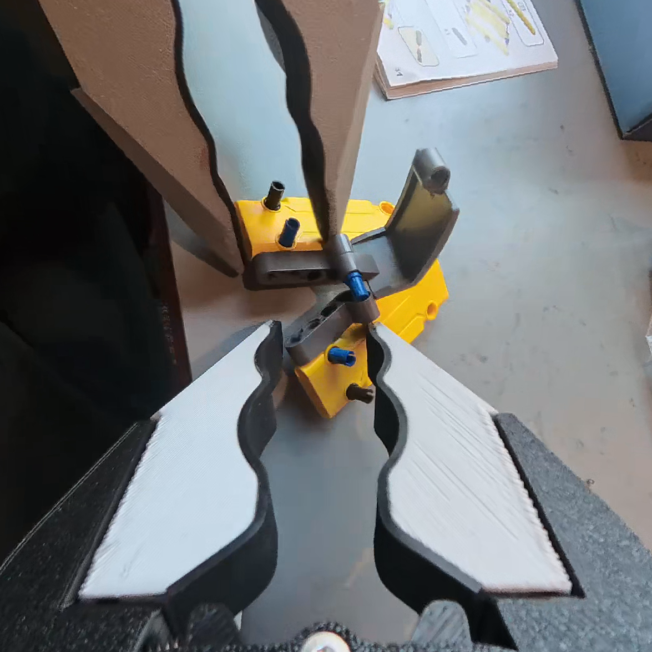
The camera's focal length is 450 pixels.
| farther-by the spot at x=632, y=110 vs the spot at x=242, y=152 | 4 inches |
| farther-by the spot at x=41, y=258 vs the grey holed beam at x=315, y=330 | 7 inches |
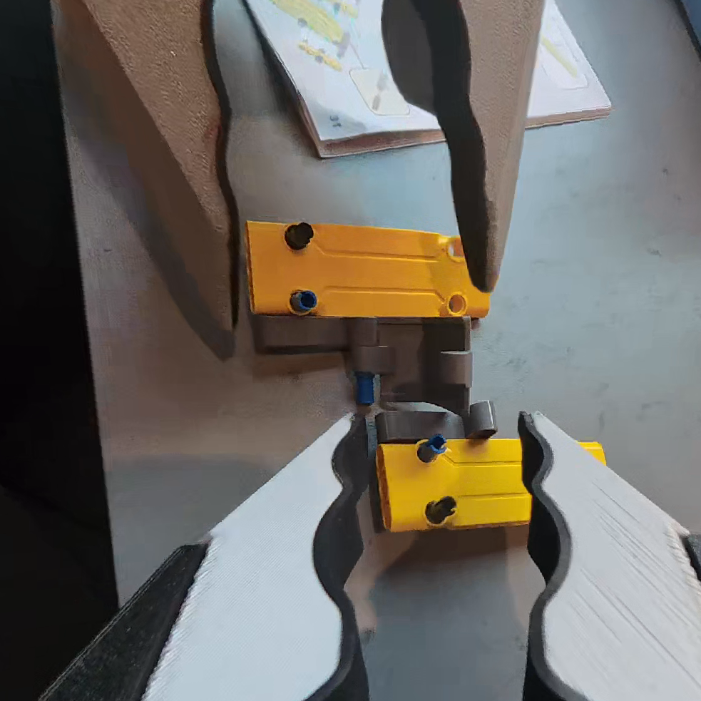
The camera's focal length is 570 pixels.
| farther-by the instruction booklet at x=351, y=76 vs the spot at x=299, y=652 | 6 inches |
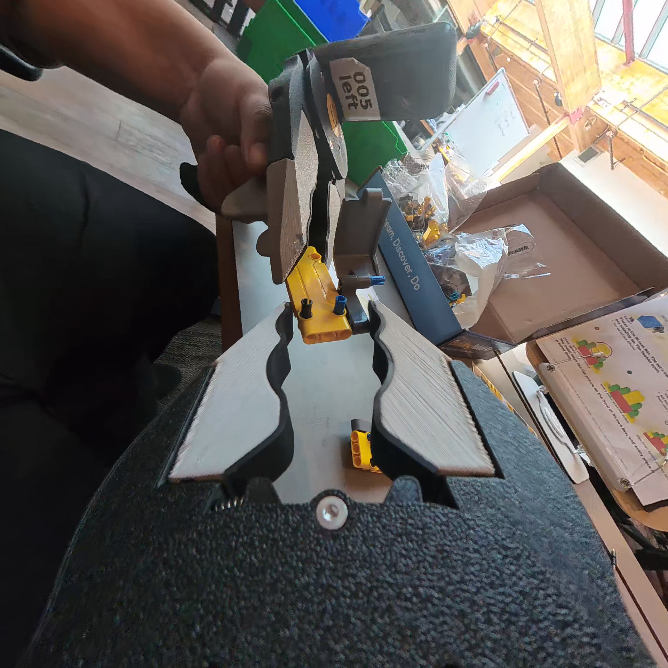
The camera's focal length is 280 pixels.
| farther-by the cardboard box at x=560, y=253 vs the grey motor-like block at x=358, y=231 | 16 inches |
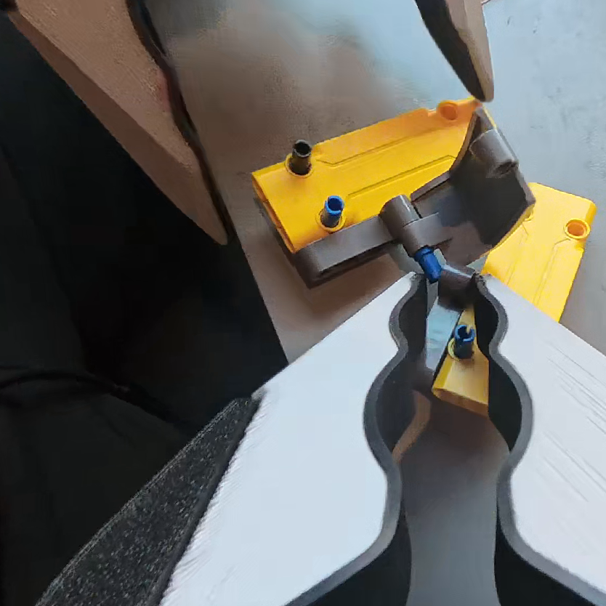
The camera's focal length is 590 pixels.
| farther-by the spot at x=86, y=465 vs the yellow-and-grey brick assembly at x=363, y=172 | 4 inches |
